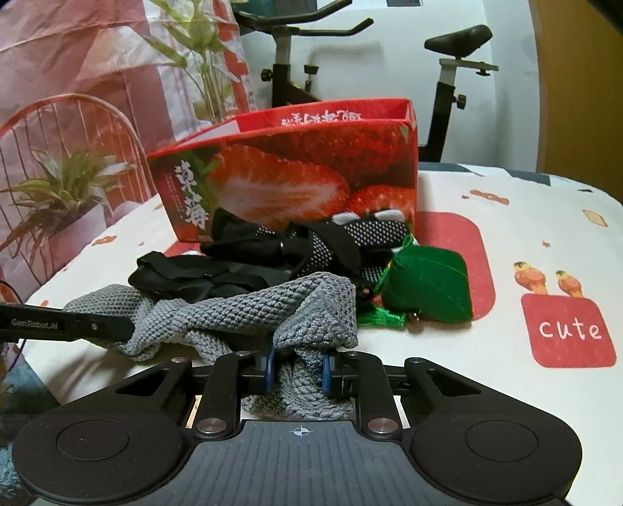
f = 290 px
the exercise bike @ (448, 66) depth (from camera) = 64.4 cm
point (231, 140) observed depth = 24.9 cm
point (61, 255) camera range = 39.6 cm
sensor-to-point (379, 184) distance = 23.0 cm
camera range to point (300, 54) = 101.0 cm
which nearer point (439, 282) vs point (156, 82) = point (439, 282)
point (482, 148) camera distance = 97.1 cm
